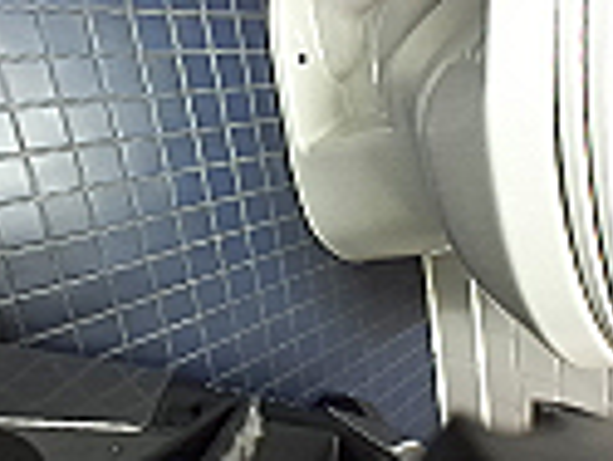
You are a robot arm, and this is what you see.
> Need depth of point (x=370, y=115) from the camera. No need to be exact.
about 71 cm
> Let me know whether point (x=80, y=316) is farther from the camera than 30 cm.
yep
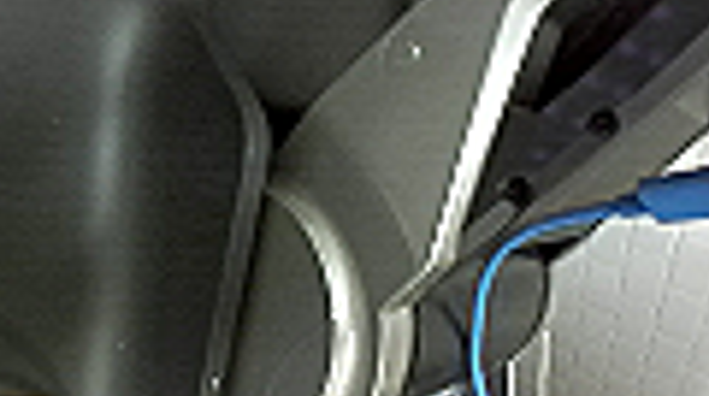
> Need depth of point (x=209, y=221) from the camera. No need to be exact.
about 19 cm
> Let me know whether point (x=446, y=138) is farther from the camera than 10 cm.
yep
